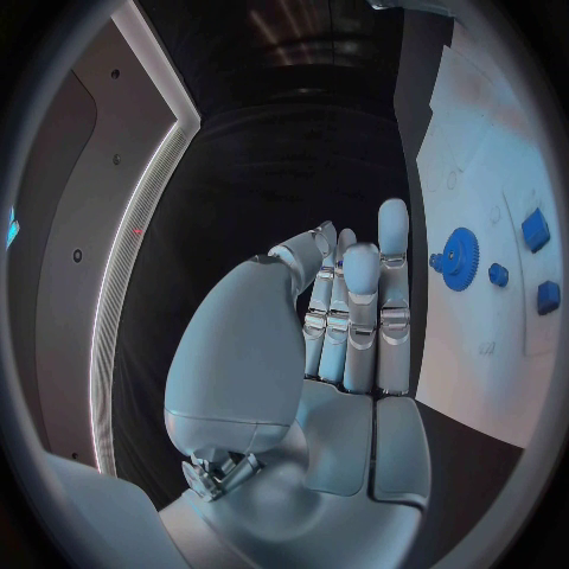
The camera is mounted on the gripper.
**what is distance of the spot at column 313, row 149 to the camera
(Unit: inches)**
Approx. 29.9 inches.

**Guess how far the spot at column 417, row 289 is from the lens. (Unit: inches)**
Approx. 9.1 inches.

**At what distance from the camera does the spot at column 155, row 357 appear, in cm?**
Approx. 74.9 centimetres.

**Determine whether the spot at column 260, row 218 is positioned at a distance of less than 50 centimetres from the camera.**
No.

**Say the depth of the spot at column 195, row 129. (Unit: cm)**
Approx. 117.1 centimetres.

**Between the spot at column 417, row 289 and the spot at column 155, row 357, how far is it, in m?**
Approx. 1.202 metres.

